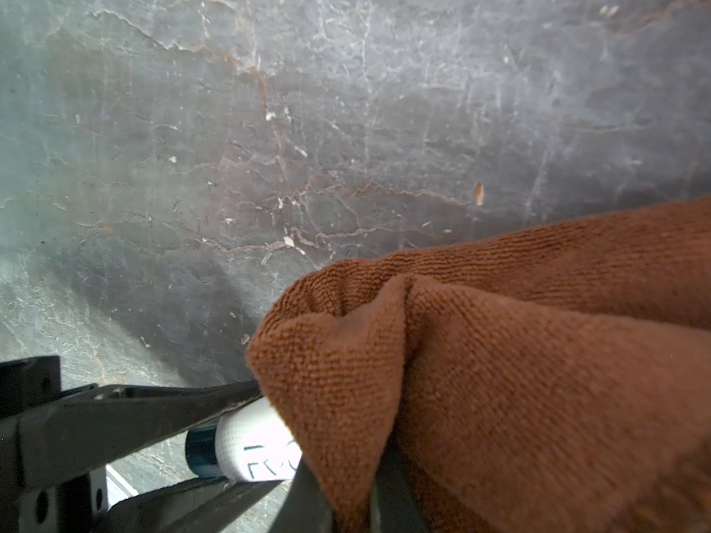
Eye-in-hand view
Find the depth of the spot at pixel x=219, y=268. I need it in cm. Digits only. 14.6
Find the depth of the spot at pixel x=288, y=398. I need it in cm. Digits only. 7.2
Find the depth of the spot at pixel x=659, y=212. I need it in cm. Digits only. 8.6
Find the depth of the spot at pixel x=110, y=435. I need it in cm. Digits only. 9.6
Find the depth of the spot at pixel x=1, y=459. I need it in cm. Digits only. 8.2
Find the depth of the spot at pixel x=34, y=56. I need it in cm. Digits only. 16.2
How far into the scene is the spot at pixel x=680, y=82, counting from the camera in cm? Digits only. 8.1
